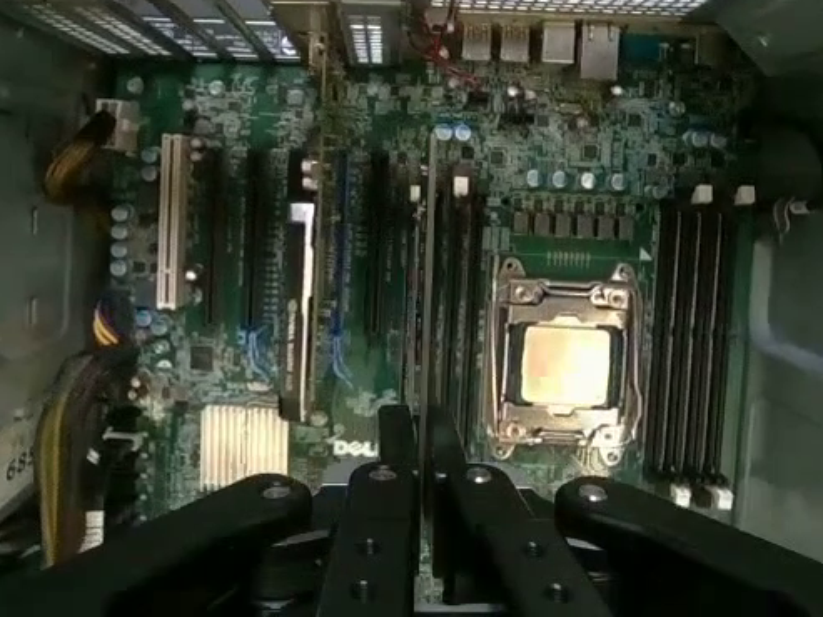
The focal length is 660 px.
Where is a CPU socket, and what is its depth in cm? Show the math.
Pixel: (558, 351)
Edges: (556, 442), (565, 281)
Size in pixels = sqrt((565 - 556)**2 + (442 - 281)**2) = 161 px
Actual size ~ 8.1 cm
Depth = focal length * actual size / size in pixels = 660 * 8.1 / 161 = 33.2 cm
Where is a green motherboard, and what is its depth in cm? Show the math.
Pixel: (565, 165)
Edges: (110, 290), (657, 258)
Size in pixels = sqrt((657 - 110)**2 + (290 - 258)**2) = 548 px
Actual size ~ 27.5 cm
Depth = focal length * actual size / size in pixels = 660 * 27.5 / 548 = 33.1 cm
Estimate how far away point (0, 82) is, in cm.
24.7
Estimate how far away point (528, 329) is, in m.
0.323
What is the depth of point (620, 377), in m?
0.325
